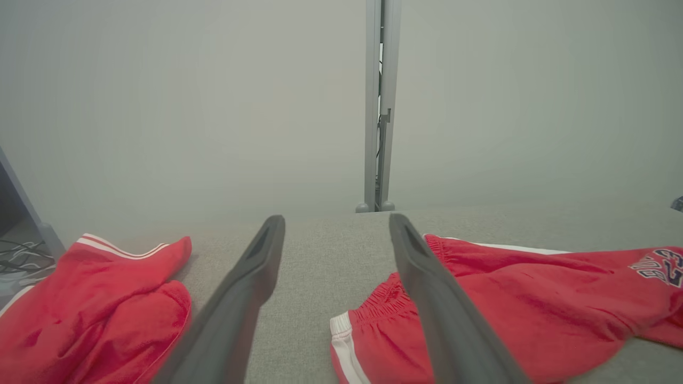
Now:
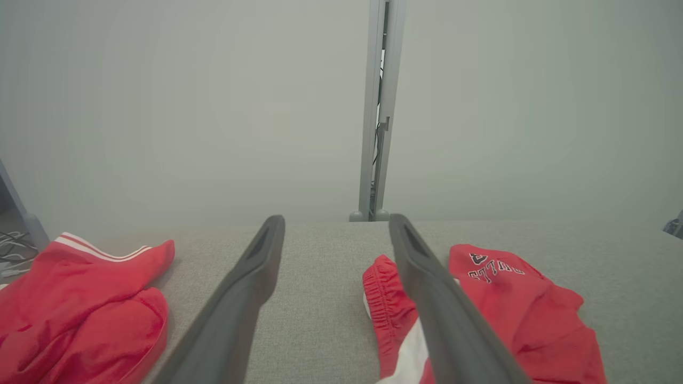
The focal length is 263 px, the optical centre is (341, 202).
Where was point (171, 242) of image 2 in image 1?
[187, 238]
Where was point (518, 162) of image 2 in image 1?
[521, 148]
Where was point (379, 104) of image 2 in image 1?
[379, 97]
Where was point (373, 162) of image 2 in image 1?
[377, 155]
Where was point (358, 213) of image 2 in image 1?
[364, 205]
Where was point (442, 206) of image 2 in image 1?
[446, 195]
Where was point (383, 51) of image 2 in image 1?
[381, 45]
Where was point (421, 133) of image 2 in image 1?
[423, 124]
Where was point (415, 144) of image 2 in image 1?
[417, 135]
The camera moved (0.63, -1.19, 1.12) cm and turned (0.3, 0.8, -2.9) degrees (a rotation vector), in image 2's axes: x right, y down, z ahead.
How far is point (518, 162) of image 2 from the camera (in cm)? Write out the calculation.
In image 1: (521, 148)
Lens distortion: small
With the camera's turn undone = (521, 148) rotated by (-0.3, -0.8, 2.9) degrees = (518, 159)
Parallax in y = 159 − 162 = -3 px, too small to triangulate
Estimated depth ≈ 71.1 cm
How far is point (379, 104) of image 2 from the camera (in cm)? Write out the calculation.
In image 1: (379, 97)
Lens distortion: small
With the camera's turn undone = (379, 97) rotated by (-0.3, -0.8, 2.9) degrees = (380, 101)
Parallax in y = 101 − 104 = -3 px, too small to triangulate
Estimated depth ≈ 64.5 cm
